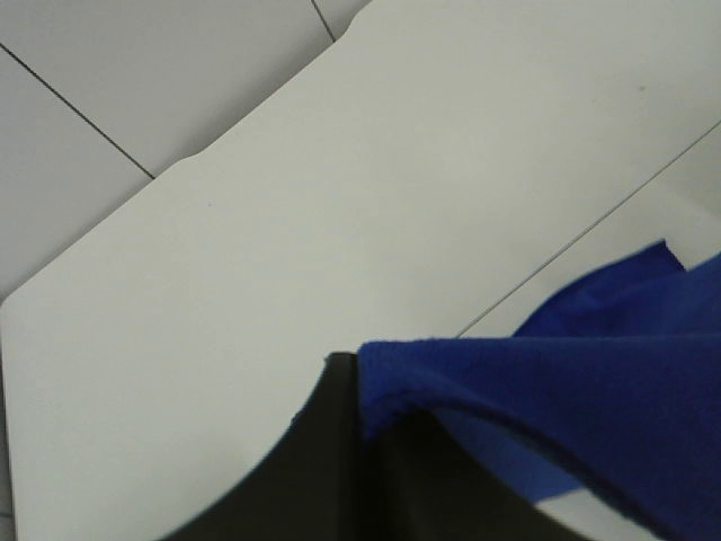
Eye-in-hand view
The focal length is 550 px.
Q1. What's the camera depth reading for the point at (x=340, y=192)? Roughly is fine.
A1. 31 inches

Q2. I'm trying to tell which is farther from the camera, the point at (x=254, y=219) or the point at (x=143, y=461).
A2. the point at (x=254, y=219)

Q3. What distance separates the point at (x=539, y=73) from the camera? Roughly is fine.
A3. 29 inches

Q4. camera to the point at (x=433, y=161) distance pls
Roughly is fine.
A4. 29 inches

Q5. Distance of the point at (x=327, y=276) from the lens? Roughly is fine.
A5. 28 inches

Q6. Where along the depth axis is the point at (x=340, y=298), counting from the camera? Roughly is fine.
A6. 27 inches

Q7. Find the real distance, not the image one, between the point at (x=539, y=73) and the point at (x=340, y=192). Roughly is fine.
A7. 12 inches

